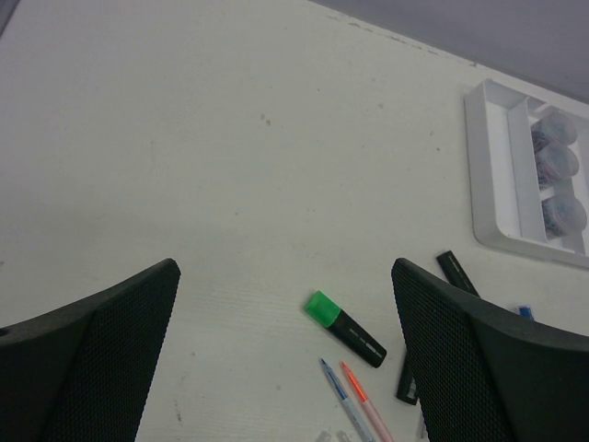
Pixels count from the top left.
pixel (x=423, y=17) vs pixel (x=535, y=288) closest = pixel (x=535, y=288)
closest between pixel (x=528, y=168) and pixel (x=233, y=399) = pixel (x=233, y=399)
pixel (x=345, y=173) camera distance (cm) = 47.0
true distance pixel (x=233, y=399) to pixel (x=528, y=168) (cm) = 52.2
